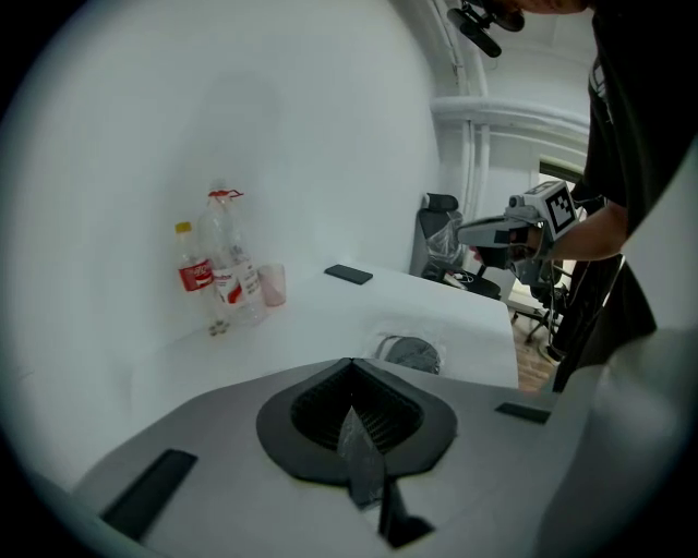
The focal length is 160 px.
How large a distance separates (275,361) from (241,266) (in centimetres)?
19.1

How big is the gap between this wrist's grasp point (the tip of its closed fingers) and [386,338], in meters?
0.220

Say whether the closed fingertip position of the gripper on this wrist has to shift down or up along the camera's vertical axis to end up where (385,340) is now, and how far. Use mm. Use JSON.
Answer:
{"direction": "down", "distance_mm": 66}

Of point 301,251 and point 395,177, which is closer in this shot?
point 301,251

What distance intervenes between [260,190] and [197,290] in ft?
0.859

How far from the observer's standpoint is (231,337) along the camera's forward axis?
30.3 centimetres

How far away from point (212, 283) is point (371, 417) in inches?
13.69

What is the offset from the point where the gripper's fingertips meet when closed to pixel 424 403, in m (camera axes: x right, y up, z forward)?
(0.023, 0.002, -0.055)

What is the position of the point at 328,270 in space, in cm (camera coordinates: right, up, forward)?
(-8.0, 3.0, 60.1)

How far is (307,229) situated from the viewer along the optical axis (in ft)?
1.602

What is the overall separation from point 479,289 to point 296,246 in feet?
4.480

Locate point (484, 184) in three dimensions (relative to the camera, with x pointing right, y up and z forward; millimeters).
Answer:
(1419, 999, 1310)

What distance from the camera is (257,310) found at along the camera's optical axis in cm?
34.7

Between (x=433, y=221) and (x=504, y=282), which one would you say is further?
(x=504, y=282)

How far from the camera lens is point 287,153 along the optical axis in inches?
13.84

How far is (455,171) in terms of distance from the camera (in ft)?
5.100

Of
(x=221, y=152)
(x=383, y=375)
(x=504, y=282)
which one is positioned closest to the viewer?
(x=383, y=375)

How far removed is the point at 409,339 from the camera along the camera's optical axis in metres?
0.277

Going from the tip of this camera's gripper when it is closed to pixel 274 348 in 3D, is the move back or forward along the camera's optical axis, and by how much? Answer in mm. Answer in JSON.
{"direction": "forward", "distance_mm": 180}

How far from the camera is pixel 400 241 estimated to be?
3.759 feet

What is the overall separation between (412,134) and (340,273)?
3.684ft

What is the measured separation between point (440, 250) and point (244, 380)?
152.2 centimetres

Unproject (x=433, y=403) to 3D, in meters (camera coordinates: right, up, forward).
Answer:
(0.034, -0.051, 0.054)

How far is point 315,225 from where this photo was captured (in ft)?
1.675

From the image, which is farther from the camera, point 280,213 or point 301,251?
point 301,251

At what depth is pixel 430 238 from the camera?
1.308 metres

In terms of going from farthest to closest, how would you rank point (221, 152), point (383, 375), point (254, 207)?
point (254, 207)
point (221, 152)
point (383, 375)
